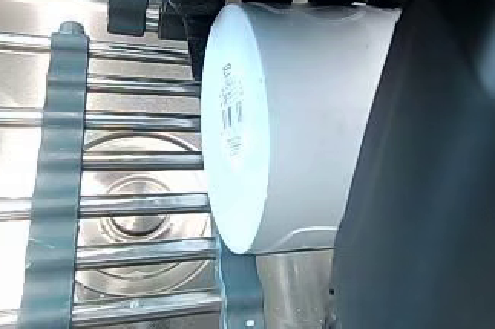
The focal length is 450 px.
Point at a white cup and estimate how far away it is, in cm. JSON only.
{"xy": [290, 71], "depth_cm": 9.3}
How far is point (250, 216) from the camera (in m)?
0.102
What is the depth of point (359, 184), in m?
0.063
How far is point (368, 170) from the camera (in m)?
0.060
